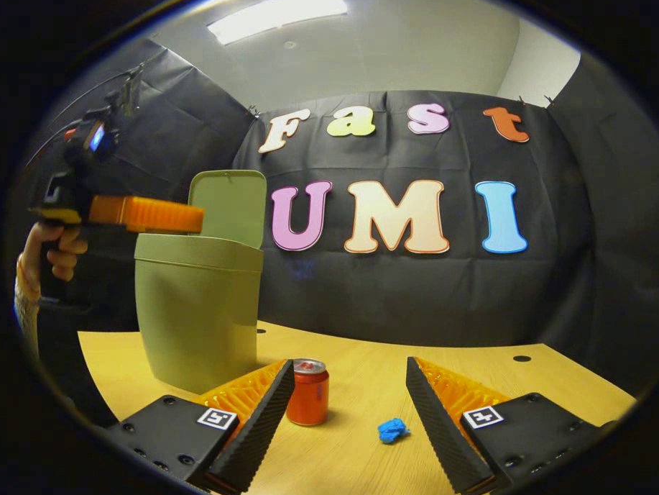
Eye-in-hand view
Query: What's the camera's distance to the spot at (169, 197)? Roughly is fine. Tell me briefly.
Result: Roughly 86 centimeters from the viewpoint.
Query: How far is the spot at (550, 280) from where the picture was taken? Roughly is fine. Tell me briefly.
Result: Estimated at 50 centimeters.
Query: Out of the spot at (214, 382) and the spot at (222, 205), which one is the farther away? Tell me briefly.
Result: The spot at (222, 205) is further away.
